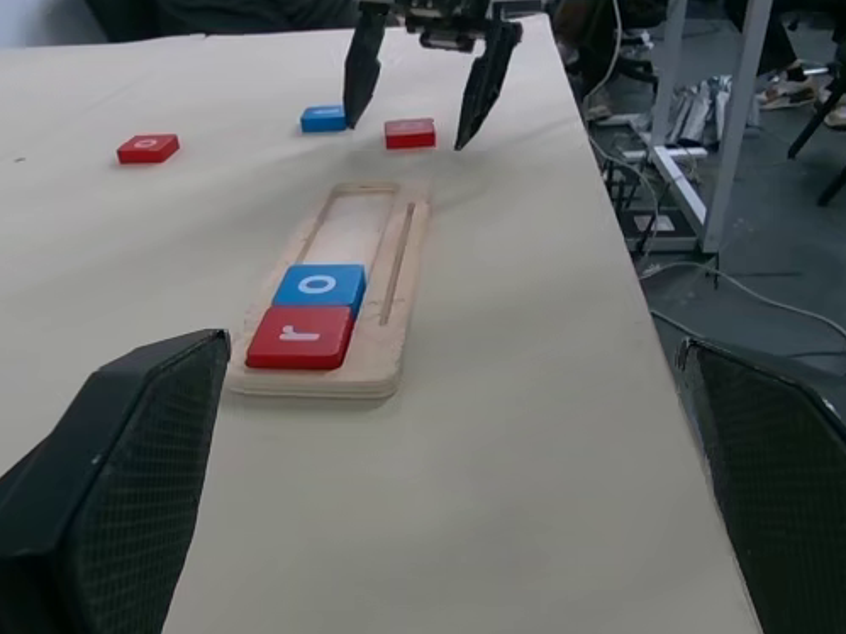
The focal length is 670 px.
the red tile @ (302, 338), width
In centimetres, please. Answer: 3.1 cm
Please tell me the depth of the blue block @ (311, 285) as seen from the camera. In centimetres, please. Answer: 23.8 cm
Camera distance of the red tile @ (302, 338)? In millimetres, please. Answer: 211 mm
